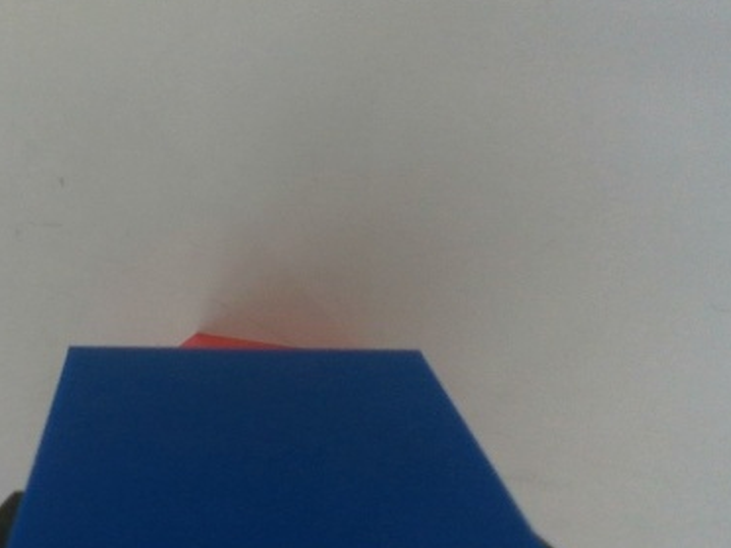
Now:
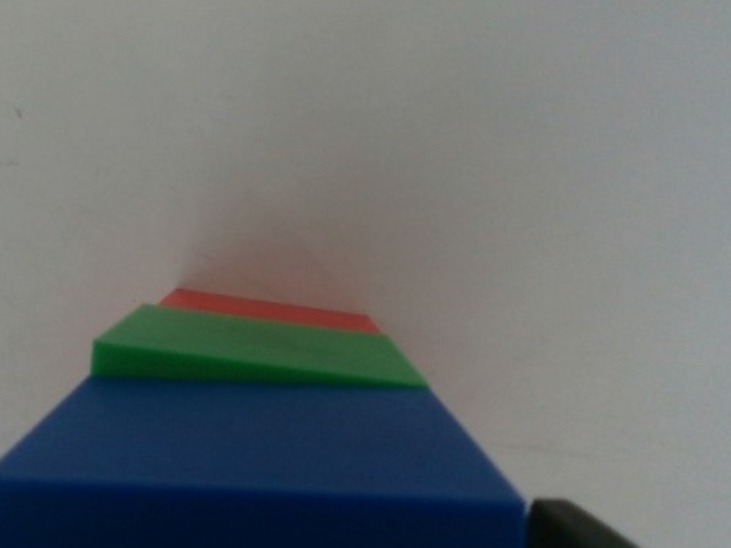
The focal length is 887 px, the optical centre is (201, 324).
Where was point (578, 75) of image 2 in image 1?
[549, 147]
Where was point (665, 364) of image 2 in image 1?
[636, 402]
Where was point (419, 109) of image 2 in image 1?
[408, 177]
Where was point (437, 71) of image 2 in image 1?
[424, 144]
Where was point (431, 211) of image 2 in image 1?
[420, 265]
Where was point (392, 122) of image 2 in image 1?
[384, 188]
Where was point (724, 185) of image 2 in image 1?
[684, 242]
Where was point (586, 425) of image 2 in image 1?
[565, 457]
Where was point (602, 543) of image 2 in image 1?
on the gripper
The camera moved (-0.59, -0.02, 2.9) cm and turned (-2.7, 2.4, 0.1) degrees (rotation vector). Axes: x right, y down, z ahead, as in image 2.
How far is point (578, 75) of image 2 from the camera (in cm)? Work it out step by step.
In image 1: (549, 147)
Lens distortion: small
Corrected for the turn = (549, 147) rotated by (2.7, -2.4, -0.1) degrees = (510, 106)
Shift in x = 510 − 578 = -68 px
Pixels from centre = 510 − 201 = 309 px
Depth = (focal length × move right − pixels from centre × move ahead) ÷ shift = (887 × (-0.59) − 309 × 2.9) ÷ (-68) = (-523.33 − 896.1) ÷ (-68) = -1419.43 ÷ (-68) = 20.9 cm
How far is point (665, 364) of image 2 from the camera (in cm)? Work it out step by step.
In image 1: (636, 402)
Lens distortion: small
Corrected for the turn = (636, 402) rotated by (2.7, -2.4, -0.1) degrees = (590, 358)
Shift in x = 590 − 665 = -75 px
Pixels from centre = 590 − 201 = 389 px
Depth = (focal length × move right − pixels from centre × move ahead) ÷ shift = (887 × (-0.59) − 389 × 2.9) ÷ (-75) = (-523.33 − 1128.1) ÷ (-75) = -1651.43 ÷ (-75) = 22.0 cm
